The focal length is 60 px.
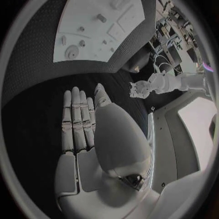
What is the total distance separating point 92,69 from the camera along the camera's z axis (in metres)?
0.415

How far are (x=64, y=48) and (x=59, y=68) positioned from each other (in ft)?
0.285

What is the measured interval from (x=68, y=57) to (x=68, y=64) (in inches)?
1.42

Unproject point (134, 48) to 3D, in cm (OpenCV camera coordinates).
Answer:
(27.8, -50.0, 47.8)

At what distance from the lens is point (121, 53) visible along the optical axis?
0.455 metres

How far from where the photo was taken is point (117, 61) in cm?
54.7

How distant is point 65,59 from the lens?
197 millimetres

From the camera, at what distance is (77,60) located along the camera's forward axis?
254 millimetres

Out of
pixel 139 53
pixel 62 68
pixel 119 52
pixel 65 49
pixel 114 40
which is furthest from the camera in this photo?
pixel 139 53

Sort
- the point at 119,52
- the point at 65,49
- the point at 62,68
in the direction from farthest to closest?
the point at 119,52, the point at 62,68, the point at 65,49

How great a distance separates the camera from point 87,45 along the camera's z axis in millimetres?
215

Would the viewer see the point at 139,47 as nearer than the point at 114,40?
No

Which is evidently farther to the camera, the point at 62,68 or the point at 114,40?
the point at 114,40

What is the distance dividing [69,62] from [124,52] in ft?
1.568

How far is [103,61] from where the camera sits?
40.5 centimetres

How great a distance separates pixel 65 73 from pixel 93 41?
19.9 centimetres

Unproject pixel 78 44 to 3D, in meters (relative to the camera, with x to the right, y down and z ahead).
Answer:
(-0.122, -0.214, 0.180)

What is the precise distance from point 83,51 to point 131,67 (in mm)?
1577

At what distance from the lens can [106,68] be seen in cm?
54.9

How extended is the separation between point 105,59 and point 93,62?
0.111 m

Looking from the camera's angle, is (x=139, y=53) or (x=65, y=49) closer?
(x=65, y=49)

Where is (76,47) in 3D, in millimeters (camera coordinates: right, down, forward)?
(-132, -208, 186)

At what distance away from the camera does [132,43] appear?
1.236ft
